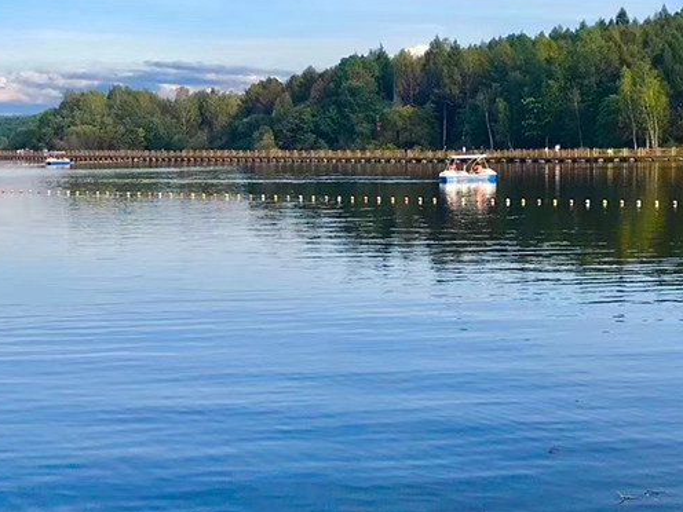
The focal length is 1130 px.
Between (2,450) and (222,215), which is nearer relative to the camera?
(2,450)

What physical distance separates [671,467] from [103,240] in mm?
43748

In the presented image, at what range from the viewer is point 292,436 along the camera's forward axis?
59.5 ft

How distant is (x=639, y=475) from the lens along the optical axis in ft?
50.2

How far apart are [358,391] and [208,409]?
2.83 meters

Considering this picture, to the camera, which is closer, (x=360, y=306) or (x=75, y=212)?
(x=360, y=306)

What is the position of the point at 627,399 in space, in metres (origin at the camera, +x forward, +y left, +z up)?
(19.74, -5.10, -2.57)

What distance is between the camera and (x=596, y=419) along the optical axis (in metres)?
18.5

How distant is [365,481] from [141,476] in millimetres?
3252

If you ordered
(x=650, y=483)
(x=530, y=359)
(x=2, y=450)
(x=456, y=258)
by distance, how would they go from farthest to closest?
(x=456, y=258)
(x=530, y=359)
(x=2, y=450)
(x=650, y=483)

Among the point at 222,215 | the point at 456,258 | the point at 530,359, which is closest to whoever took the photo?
the point at 530,359

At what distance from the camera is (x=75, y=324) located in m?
30.4

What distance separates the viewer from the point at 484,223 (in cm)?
6161

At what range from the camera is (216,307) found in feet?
109

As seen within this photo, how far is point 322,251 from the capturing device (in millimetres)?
48617

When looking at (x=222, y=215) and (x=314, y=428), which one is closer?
(x=314, y=428)

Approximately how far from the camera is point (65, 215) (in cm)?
7471

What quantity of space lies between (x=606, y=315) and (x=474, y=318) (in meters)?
3.48

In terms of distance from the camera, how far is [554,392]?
20506 millimetres

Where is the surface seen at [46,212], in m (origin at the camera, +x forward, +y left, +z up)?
(77.37, 19.39, 2.83)

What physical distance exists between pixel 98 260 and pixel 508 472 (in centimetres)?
3316

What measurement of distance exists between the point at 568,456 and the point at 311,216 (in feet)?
176

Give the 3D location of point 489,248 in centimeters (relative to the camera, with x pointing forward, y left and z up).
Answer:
(4828, -638, 32)
